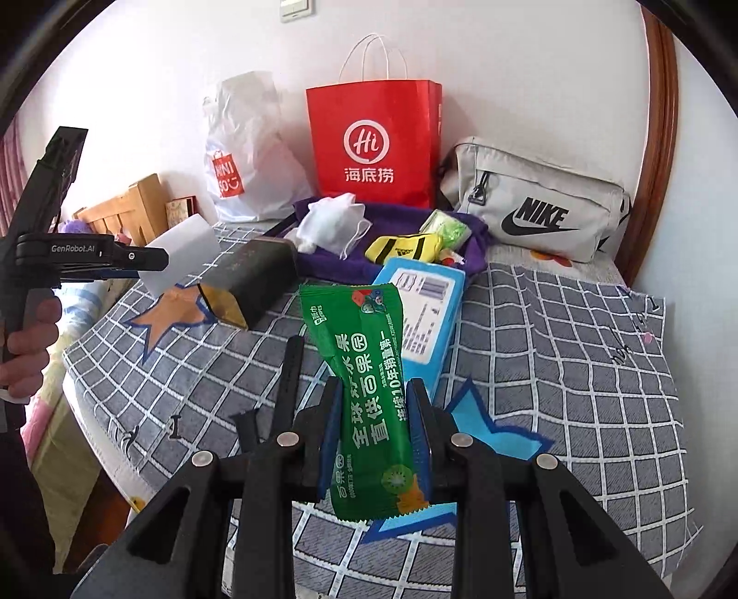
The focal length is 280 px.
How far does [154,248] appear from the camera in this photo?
173mm

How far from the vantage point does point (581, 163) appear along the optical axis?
0.419 m

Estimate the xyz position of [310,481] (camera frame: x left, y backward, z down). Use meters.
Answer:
(0.017, -0.062, 0.043)

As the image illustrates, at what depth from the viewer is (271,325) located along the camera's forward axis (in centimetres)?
32.8

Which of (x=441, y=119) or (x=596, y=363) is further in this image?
(x=441, y=119)

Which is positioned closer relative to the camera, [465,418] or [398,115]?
[465,418]

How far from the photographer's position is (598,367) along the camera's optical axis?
9.89 inches

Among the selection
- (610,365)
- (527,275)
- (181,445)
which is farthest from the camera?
(527,275)

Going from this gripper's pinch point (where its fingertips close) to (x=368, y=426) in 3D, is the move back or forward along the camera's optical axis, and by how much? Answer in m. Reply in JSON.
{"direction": "back", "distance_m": 0.019}

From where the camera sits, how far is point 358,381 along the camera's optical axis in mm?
120

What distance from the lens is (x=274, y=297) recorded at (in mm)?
353

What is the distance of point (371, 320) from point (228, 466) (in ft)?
0.304

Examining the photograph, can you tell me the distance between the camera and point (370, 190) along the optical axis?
501mm

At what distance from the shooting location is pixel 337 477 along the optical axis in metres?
0.100

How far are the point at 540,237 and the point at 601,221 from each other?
0.130 meters

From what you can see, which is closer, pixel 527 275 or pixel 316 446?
pixel 316 446

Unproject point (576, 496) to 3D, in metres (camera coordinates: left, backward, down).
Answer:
(-0.050, -0.046, 0.045)

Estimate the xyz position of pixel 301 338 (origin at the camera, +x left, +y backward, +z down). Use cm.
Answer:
(8.2, -31.0, 2.8)

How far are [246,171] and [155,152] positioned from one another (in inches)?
26.82

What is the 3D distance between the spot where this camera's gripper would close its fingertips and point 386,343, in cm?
2.3

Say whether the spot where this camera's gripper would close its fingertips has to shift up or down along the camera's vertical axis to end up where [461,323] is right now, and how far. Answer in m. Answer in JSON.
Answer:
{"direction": "up", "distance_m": 0.026}

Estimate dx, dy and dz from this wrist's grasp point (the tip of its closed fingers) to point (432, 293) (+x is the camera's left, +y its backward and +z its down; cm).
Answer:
(-5.4, -14.2, -5.6)

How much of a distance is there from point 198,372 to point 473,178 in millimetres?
510

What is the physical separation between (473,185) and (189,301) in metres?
0.509

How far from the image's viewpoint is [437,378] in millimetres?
216

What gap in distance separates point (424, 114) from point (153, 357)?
0.544 m

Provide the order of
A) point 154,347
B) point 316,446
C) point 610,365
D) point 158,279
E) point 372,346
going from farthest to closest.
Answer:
1. point 154,347
2. point 610,365
3. point 158,279
4. point 372,346
5. point 316,446
